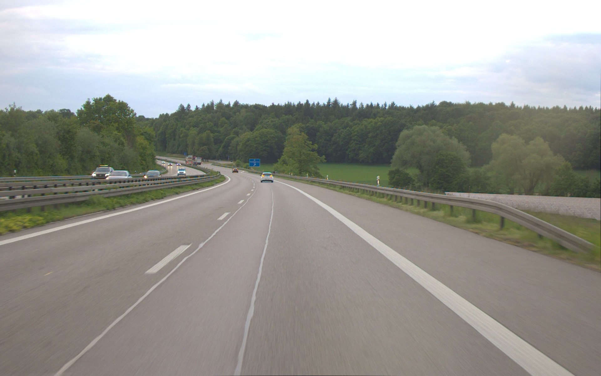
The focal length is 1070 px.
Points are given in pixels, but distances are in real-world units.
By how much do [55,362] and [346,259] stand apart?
10255 mm

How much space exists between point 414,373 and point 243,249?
41.5 feet

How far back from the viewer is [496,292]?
44.3 feet

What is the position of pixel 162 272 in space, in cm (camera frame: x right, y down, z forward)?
(-201, 130, 1586)

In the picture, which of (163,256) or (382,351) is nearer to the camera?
(382,351)

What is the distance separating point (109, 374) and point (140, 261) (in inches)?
389

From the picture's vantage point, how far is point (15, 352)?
8.94 metres

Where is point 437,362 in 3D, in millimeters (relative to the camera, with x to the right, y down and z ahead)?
(1108, 1413, 8562)

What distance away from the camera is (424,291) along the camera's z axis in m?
13.6

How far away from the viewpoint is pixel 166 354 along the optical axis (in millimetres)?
8922

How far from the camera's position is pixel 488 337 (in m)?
9.85

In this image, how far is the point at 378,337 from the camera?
9810 millimetres

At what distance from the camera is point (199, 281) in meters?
14.8

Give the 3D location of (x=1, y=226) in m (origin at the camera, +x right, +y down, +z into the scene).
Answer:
(-7.02, 0.99, 25.35)

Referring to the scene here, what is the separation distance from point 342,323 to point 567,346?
2311 mm

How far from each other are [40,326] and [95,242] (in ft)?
38.9

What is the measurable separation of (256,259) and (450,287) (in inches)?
195

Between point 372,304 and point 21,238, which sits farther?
point 21,238

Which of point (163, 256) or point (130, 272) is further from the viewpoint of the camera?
point (163, 256)

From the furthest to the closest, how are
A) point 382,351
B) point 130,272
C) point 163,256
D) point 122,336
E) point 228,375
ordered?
1. point 163,256
2. point 130,272
3. point 122,336
4. point 382,351
5. point 228,375

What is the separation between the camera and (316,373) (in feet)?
26.5

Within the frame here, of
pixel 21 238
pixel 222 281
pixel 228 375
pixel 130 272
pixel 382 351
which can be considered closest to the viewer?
pixel 228 375

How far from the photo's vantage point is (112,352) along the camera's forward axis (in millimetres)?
8944
